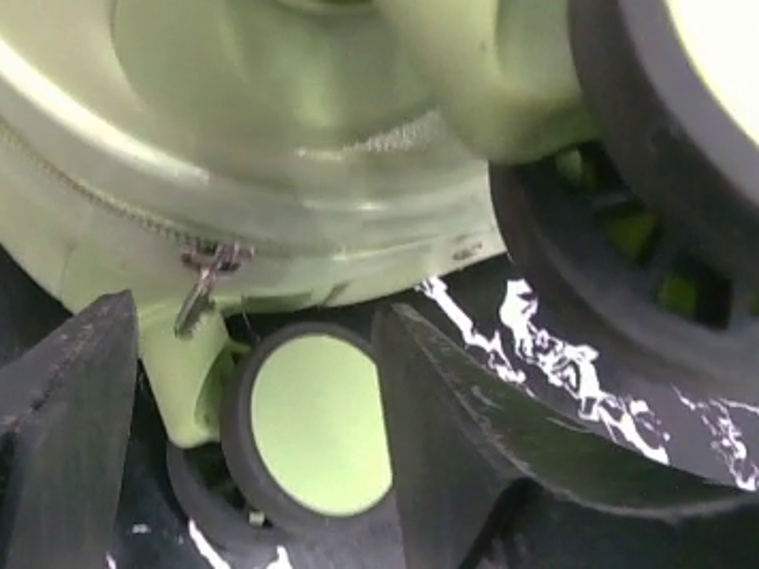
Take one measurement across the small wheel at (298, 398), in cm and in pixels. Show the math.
Real span ≈ 5.2 cm
Edge pixels: (288, 326), (317, 530)
Span in the image = √((317 − 288)² + (530 − 326)²) = 206 px
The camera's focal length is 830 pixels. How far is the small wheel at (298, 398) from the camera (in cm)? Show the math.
Distance = focal length × real span ÷ span in the image = 830 × 5.2 ÷ 206 = 21.0 cm
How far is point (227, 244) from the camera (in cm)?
15.0
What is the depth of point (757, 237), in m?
0.062
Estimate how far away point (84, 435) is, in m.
0.100
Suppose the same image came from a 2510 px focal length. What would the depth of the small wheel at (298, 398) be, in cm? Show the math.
Distance = focal length × real span ÷ span in the image = 2510 × 5.2 ÷ 206 = 63.4 cm
